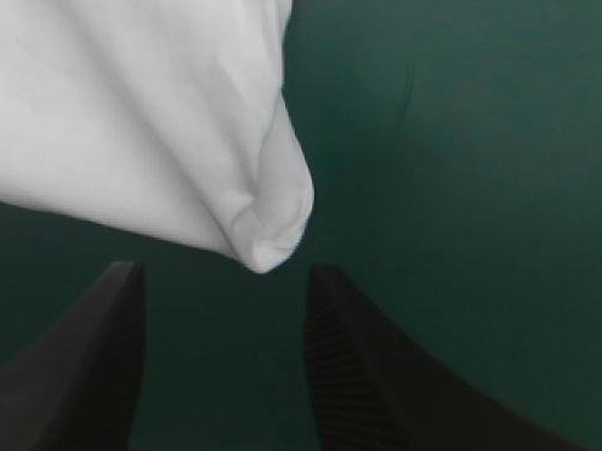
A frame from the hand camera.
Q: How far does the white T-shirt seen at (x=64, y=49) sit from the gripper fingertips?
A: 12.5 centimeters
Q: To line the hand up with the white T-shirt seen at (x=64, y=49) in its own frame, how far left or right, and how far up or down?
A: left: 5.6 centimeters and up: 3.1 centimeters
